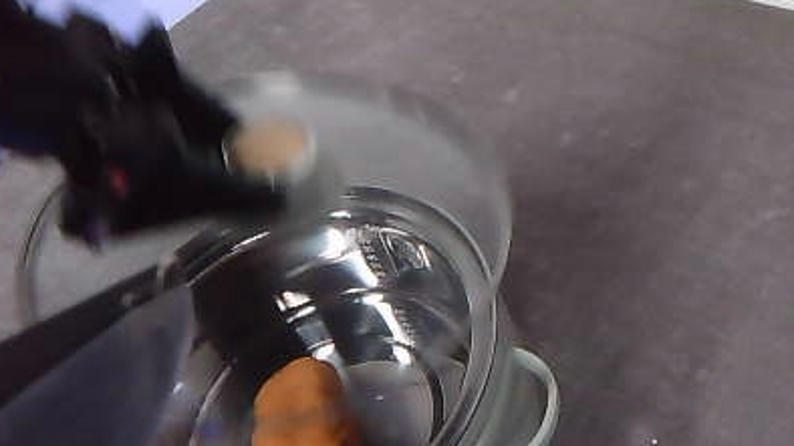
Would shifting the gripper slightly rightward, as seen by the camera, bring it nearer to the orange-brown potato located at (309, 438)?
no
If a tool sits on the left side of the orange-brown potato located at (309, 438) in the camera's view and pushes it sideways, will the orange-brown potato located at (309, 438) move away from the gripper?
no
